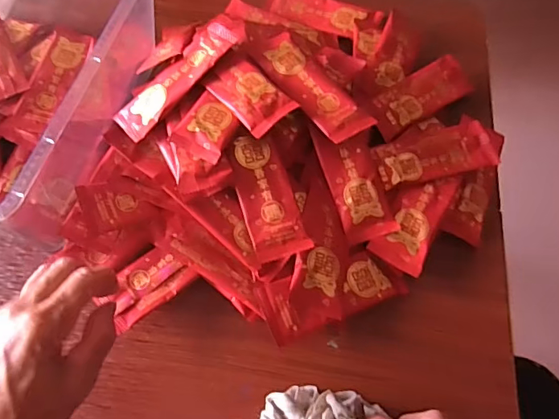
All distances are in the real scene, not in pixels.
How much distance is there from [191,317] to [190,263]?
0.05m

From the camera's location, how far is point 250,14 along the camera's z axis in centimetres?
56.3

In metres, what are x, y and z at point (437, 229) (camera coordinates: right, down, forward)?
(0.143, 0.017, 0.458)

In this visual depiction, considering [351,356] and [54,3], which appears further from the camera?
[54,3]

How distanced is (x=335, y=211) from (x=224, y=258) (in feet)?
0.36

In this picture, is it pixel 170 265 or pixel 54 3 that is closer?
pixel 170 265

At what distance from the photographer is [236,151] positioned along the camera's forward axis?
0.43 m

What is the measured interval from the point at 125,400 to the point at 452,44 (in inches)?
20.02

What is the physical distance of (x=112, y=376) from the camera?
15.70 inches

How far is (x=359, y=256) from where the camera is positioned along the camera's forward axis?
0.44m

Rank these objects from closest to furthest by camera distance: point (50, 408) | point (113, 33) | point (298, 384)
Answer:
point (50, 408)
point (113, 33)
point (298, 384)

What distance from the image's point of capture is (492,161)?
47.9cm

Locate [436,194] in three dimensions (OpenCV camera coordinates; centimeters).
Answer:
(14.4, -1.6, 46.3)

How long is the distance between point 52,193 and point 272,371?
250 millimetres

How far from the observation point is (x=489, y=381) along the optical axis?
16.67 inches

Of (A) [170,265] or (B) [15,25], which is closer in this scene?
(A) [170,265]

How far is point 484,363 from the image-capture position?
0.43 m

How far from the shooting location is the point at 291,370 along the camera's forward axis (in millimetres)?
407

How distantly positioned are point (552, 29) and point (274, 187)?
2.00 meters

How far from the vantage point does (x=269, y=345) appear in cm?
40.6

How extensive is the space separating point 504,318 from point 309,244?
7.31 inches

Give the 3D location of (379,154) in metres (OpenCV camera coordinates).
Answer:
(0.092, -0.053, 0.461)

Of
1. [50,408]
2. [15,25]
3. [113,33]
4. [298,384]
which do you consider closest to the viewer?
[50,408]
